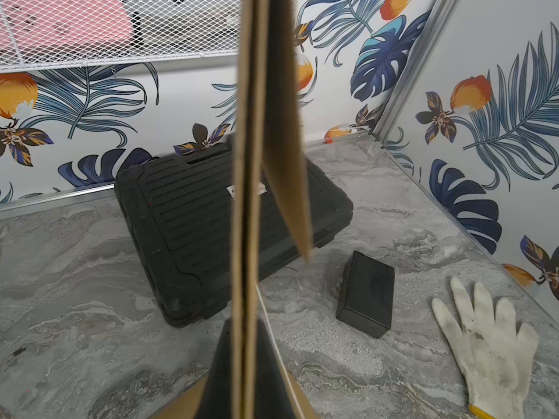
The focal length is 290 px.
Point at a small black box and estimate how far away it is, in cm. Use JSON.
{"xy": [365, 300], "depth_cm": 45.2}
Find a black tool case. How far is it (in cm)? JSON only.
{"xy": [175, 202], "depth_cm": 48.9}
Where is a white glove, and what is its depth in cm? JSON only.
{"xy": [494, 351], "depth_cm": 45.6}
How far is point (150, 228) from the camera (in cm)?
45.5
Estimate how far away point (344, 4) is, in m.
0.56
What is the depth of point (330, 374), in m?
0.41
